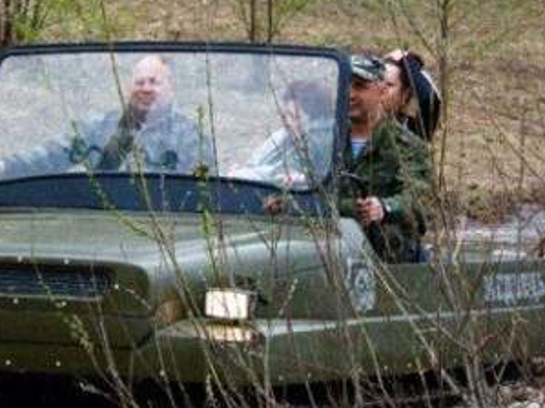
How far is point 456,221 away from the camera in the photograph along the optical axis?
11869 mm

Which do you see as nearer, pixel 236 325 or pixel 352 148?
pixel 236 325

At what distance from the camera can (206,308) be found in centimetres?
1552

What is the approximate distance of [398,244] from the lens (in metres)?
18.2

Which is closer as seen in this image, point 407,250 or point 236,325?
point 236,325

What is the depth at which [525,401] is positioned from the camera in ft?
35.1

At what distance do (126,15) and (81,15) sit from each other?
29.3 feet

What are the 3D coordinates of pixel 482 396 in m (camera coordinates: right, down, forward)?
(0.38, 0.35, 9.26)

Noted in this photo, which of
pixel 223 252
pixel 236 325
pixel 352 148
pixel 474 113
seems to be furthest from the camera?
pixel 474 113

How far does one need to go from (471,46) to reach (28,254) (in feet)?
96.2

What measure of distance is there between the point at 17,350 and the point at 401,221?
2197 millimetres

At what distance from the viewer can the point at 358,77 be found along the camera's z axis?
60.7ft

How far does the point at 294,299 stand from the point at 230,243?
5.06ft

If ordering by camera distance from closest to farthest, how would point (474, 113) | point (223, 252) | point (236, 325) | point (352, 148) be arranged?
point (223, 252), point (236, 325), point (352, 148), point (474, 113)

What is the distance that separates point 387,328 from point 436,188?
777cm

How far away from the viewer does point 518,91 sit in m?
44.3

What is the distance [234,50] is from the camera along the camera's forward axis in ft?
62.8

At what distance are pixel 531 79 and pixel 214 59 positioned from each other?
26662mm

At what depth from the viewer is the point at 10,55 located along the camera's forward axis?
19.9 metres

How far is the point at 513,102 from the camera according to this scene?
4217 cm

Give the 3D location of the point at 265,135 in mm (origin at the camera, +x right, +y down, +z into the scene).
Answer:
(-27, -251, 18508)

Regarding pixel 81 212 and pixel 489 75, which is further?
pixel 489 75

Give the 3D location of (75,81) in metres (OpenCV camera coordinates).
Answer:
(-0.75, -0.47, 19.30)
